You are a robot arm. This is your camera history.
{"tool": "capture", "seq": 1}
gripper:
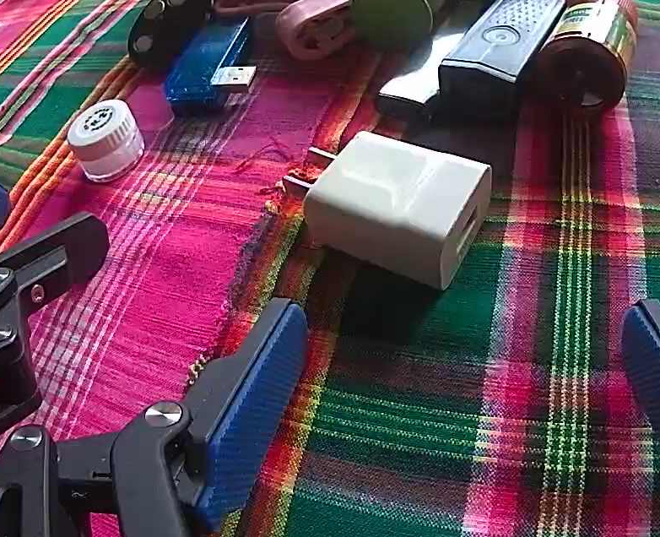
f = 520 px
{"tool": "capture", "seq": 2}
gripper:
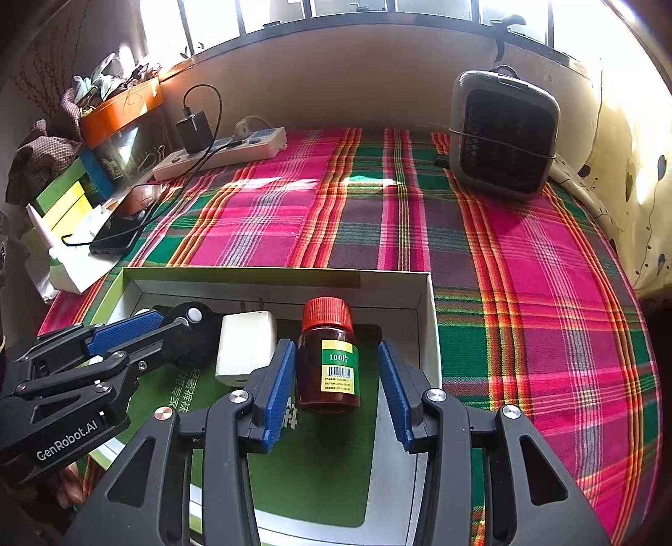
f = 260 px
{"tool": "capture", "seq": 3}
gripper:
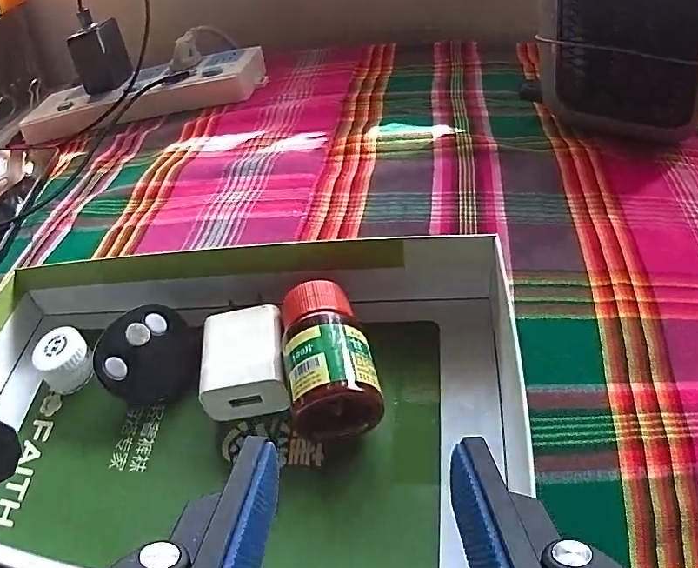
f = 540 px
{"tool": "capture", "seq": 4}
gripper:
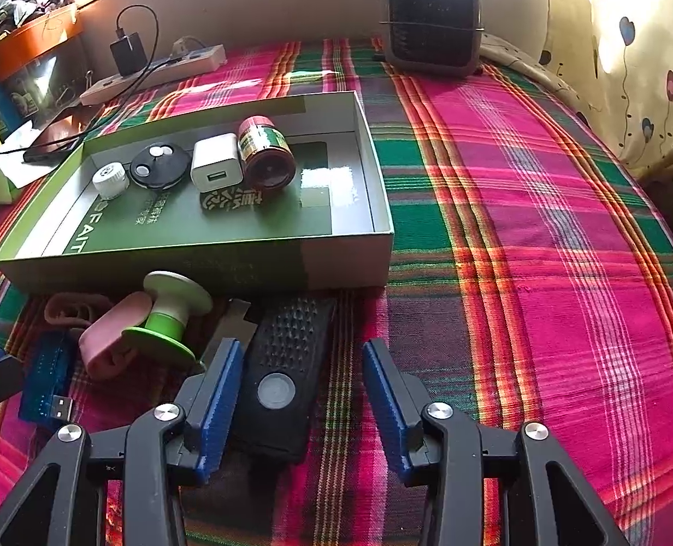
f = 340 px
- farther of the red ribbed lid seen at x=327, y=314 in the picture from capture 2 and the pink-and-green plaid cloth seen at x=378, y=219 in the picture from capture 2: pink-and-green plaid cloth
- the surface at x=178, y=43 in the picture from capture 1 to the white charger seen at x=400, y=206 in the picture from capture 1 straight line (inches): 6
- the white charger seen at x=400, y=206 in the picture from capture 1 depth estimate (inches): 5
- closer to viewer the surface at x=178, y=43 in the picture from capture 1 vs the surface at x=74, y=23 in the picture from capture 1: surface at x=178, y=43 in the picture from capture 1
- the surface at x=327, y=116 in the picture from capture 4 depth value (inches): 9
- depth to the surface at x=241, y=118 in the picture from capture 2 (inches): 17
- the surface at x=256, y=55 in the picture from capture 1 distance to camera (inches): 8
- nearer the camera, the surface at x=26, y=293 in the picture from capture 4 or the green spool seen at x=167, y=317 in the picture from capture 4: green spool seen at x=167, y=317 in the picture from capture 4
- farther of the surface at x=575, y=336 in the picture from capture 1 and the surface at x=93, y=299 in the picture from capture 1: surface at x=93, y=299 in the picture from capture 1
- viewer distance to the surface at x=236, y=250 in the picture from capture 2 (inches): 8
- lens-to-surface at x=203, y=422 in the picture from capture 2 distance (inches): 3
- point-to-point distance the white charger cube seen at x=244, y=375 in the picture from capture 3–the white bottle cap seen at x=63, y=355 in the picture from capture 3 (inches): 4
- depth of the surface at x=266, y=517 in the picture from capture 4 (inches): 4
